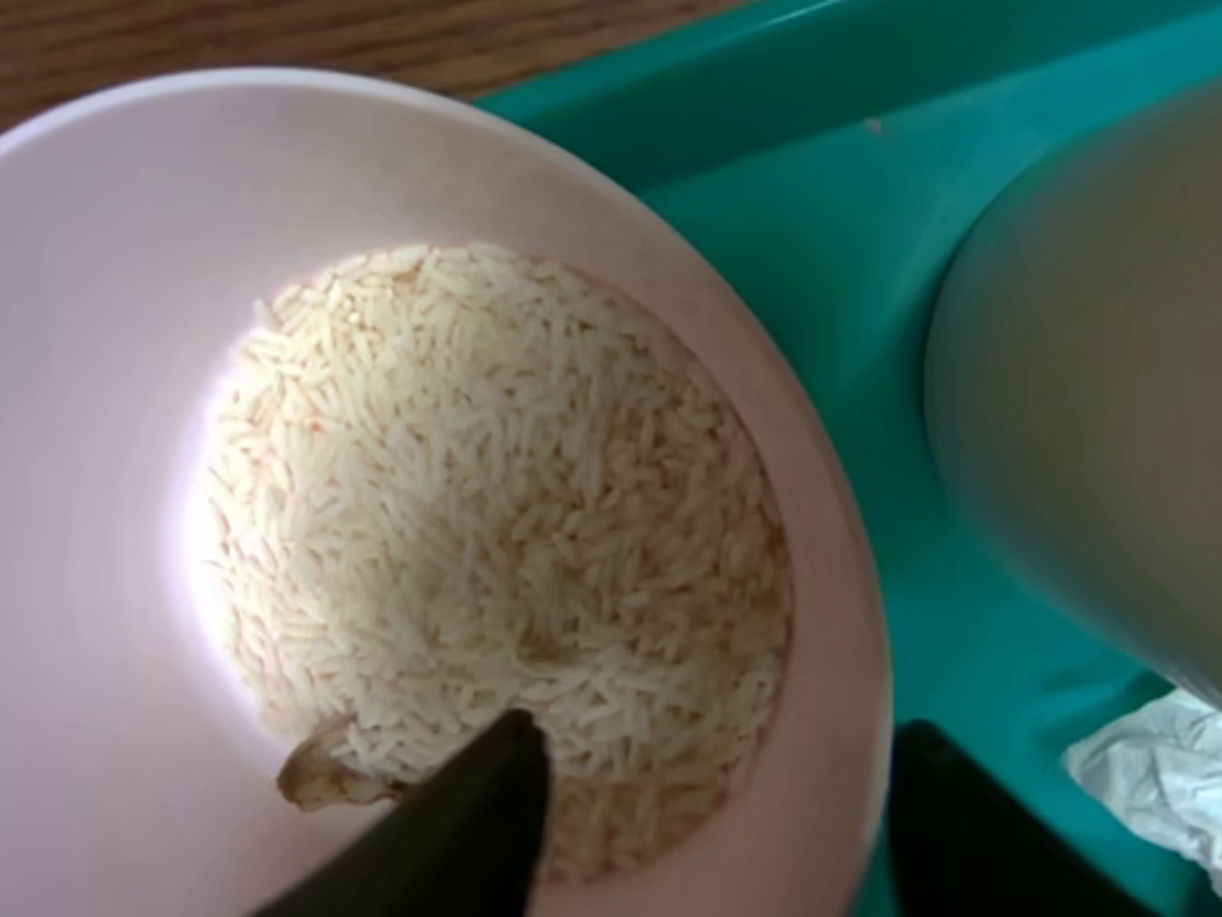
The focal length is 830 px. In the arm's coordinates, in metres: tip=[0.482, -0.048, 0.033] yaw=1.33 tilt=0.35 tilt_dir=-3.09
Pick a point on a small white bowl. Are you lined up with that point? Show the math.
Small white bowl: pixel (171, 194)
Where the gripper would land: (726, 696)
Offset right in the picture ≈ -0.058 m
Offset up in the picture ≈ 0.062 m
Picture right, in the arm's axes = (cos(yaw), sin(yaw)) = (cos(1.33), sin(1.33)) = (0.238, 0.971)
Picture up, in the arm's axes = (-sin(yaw), cos(yaw)) = (-0.971, 0.238)
Move = offset right × picture right + offset up × picture up = -0.058 × (0.238, 0.971) + 0.062 × (-0.971, 0.238) = (-0.074, -0.042) m
Target = tip + move = (0.482, -0.048) + (-0.074, -0.042) = (0.408, -0.090) m
Distance to move = √((-0.074)² + (-0.042)²) = 0.085 m
Lined up (within 0.02 m)? 0.085 ≥ 0.02, so no
